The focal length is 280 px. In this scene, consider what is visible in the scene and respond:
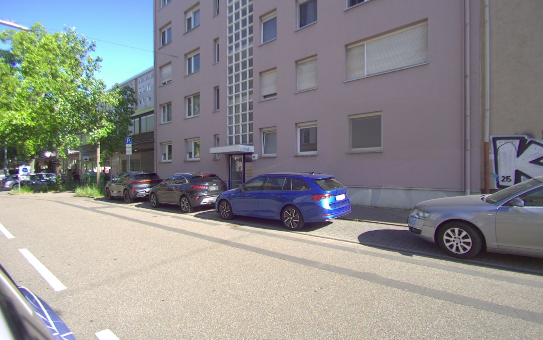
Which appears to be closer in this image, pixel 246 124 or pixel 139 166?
pixel 246 124

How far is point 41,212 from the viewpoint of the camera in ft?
36.7

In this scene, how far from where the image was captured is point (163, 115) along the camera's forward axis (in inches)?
838

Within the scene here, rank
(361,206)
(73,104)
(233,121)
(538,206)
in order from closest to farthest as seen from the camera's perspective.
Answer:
(538,206), (361,206), (233,121), (73,104)

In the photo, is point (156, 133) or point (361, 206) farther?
point (156, 133)

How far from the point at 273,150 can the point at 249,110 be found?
2.64 meters

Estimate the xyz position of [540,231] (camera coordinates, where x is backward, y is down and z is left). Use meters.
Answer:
(-4.26, 0.92, -4.12)

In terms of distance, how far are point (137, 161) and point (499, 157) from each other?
1168 inches

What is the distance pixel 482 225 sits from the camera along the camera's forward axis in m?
4.97

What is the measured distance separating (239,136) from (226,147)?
2.03 m

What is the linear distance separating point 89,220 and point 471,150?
1208 cm

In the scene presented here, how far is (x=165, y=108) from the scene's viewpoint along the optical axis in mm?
20685

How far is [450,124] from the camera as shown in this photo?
28.7ft

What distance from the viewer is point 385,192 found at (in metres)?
10.1

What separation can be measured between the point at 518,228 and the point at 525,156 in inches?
183

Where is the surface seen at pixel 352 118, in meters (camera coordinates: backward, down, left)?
(-11.07, -1.91, -3.36)

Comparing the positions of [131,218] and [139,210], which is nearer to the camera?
[131,218]

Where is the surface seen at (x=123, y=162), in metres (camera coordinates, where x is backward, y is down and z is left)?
(-30.42, -0.65, 15.51)

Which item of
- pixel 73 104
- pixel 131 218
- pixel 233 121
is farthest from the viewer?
pixel 73 104

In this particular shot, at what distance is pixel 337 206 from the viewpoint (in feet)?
23.4

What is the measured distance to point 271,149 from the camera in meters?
14.1

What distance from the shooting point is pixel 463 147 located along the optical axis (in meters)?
8.50

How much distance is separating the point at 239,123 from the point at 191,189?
7113 mm
